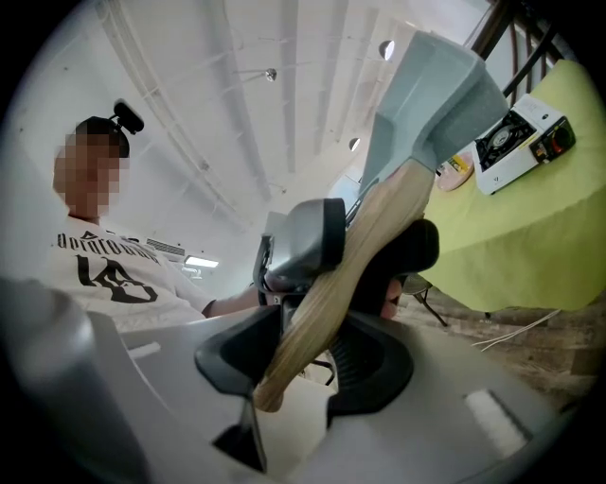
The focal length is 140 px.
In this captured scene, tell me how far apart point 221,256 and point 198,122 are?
3.82 m

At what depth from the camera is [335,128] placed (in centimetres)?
519.7

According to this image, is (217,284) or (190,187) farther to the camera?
(217,284)

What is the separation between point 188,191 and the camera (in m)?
2.17

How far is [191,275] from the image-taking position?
8.274 ft

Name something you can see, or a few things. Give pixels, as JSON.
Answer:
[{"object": "handle", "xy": [331, 283]}]

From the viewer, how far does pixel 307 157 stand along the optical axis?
550.5 cm

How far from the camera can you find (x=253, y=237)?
474.5 centimetres

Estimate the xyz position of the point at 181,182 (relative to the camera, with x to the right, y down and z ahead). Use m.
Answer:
(-2.150, -0.884, 1.932)

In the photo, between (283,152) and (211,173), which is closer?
(211,173)

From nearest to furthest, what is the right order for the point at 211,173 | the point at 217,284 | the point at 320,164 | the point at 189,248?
the point at 211,173
the point at 189,248
the point at 217,284
the point at 320,164

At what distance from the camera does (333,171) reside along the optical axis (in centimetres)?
592.7

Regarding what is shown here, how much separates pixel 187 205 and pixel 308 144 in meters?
4.54

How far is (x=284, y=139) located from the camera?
12.548 ft

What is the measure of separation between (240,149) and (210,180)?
99.0cm

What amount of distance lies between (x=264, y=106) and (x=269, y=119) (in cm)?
39.7

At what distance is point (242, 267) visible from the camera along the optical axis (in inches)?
176.20

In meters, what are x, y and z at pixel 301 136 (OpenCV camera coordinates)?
(-0.140, -3.280, 4.271)
